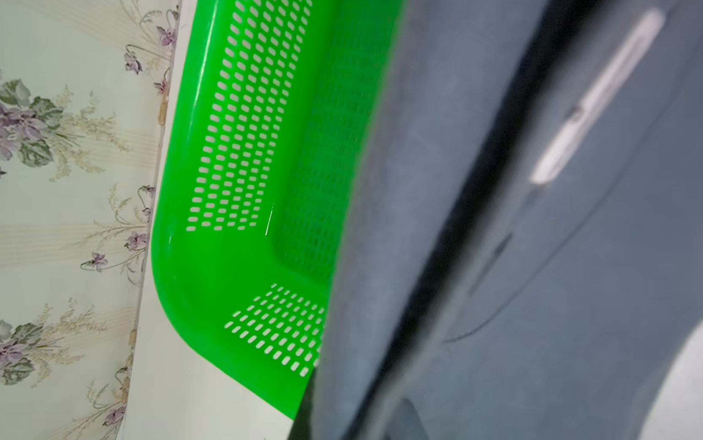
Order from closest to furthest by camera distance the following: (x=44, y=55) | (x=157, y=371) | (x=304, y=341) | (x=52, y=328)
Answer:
(x=304, y=341) < (x=44, y=55) < (x=52, y=328) < (x=157, y=371)

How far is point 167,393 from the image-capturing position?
0.34 metres

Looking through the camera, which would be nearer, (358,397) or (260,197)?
(358,397)

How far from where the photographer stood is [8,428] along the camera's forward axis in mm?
278

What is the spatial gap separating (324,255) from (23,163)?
28.0cm

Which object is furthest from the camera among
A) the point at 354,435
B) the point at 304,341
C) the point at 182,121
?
the point at 304,341

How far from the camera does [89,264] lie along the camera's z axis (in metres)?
0.31

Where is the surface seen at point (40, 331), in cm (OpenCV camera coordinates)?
(-32.1, 10.7, 28.2)

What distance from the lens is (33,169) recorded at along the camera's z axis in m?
0.25

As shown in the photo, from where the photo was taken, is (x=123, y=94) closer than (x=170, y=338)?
Yes

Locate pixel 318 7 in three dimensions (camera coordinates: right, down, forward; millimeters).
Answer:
(-28, -164, 233)

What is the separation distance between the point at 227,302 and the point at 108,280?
0.22 meters

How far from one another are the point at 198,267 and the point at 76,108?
8.31 inches

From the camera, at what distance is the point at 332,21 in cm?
24.6

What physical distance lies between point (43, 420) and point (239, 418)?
218mm

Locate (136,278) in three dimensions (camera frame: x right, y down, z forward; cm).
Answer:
(-27.9, 7.0, 36.1)

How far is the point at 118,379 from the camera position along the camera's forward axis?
1.222 ft

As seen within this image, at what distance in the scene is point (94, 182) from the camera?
29.4 centimetres

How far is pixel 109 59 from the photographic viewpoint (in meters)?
0.28

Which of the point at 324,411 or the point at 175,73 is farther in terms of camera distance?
the point at 175,73

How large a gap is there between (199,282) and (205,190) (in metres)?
0.07

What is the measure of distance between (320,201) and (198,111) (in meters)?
0.12

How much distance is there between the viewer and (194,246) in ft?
0.68
